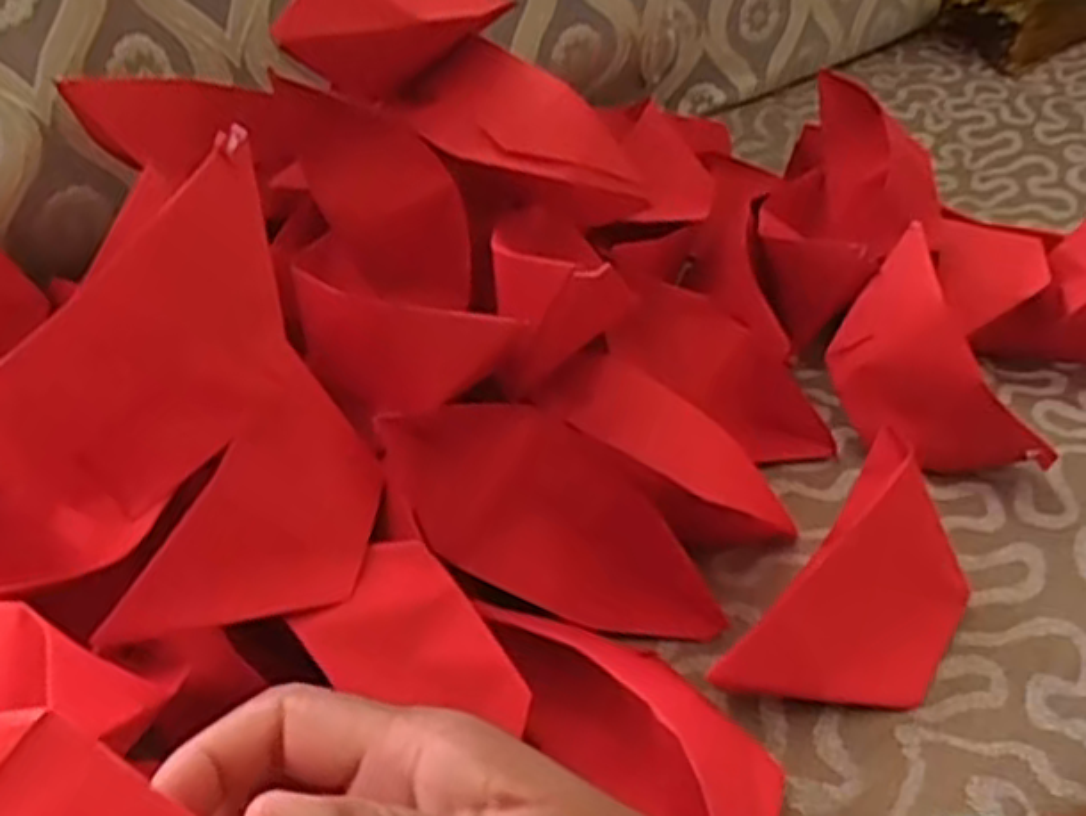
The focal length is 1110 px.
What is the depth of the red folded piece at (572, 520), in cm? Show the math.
Endpoints: (376, 419), (724, 626)
Actual span ≈ 17.4 cm
Span in pixels = √((724 - 376)² + (626 - 419)²) = 405 px
Depth = focal length × actual span / span in pixels = 1110 × 17.4 / 405 = 47.7 cm
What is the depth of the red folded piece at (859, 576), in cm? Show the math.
Endpoints: (898, 437), (721, 689)
Actual span ≈ 12.9 cm
Span in pixels = √((898 - 721)² + (689 - 437)²) = 308 px
Depth = focal length × actual span / span in pixels = 1110 × 12.9 / 308 = 46.5 cm
